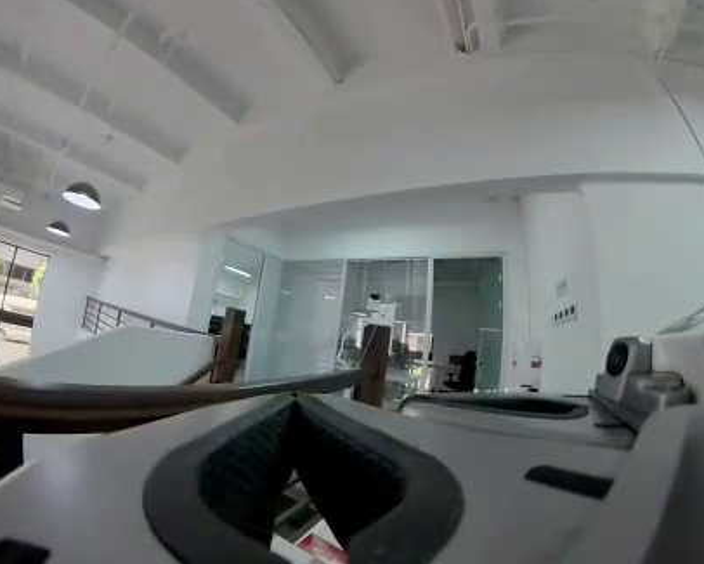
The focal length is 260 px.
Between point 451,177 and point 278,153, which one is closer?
point 451,177

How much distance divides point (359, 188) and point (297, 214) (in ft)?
2.158

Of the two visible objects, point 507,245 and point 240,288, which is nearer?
point 507,245

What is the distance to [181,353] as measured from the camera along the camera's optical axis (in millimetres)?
1834

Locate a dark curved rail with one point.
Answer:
[2,393]

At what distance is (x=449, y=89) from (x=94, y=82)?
155.96 inches

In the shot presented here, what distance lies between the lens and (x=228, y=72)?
2151 mm

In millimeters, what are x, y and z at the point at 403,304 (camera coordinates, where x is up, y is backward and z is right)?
(-301, -3551, 686)

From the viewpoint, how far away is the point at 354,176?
6.238 ft

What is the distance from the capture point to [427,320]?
11.147 ft

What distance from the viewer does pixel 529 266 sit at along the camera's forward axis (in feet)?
9.433

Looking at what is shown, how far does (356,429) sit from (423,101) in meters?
2.329

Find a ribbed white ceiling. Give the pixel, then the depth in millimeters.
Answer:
(262, 39), 1814 millimeters

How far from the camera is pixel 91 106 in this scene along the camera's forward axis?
191.4cm

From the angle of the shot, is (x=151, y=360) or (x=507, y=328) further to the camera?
(x=507, y=328)

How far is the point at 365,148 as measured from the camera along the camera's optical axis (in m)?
1.926

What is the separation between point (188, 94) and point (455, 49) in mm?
2894

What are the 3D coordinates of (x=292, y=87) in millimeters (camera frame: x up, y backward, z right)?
(2176, -2437, -578)

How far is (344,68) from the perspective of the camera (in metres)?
2.177
